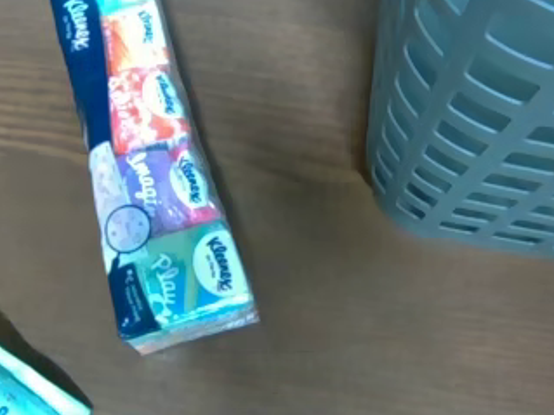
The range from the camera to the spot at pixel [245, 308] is 304 mm.
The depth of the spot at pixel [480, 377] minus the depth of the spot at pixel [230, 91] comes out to -69 mm.
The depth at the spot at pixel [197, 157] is 330 mm.
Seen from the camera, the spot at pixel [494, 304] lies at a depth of 366 mm.
